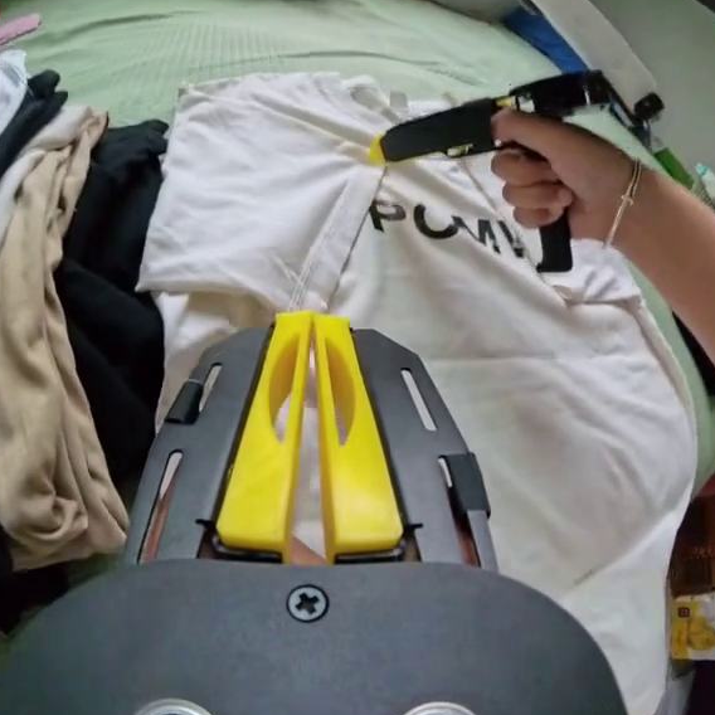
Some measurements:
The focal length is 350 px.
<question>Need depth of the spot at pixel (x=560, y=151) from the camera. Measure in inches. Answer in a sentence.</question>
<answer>The distance between the lens and the spot at pixel (x=560, y=151) is 6.4in.</answer>
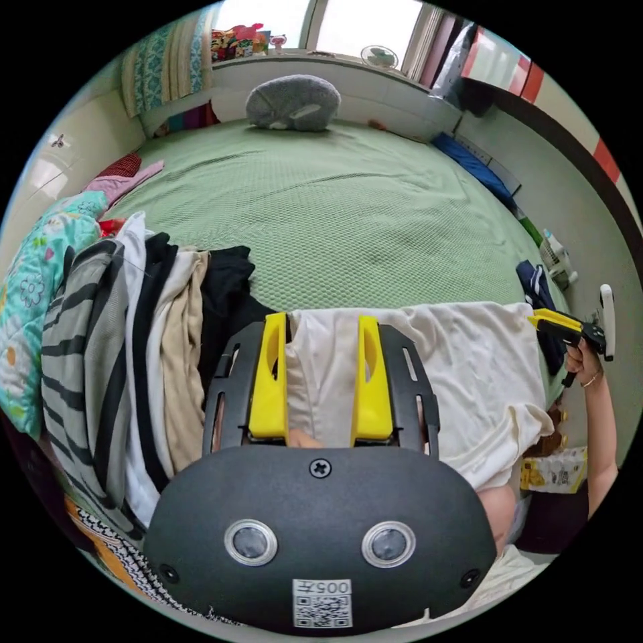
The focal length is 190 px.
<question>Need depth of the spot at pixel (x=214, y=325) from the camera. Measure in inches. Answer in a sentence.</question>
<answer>The distance between the lens and the spot at pixel (x=214, y=325) is 5.7in.</answer>
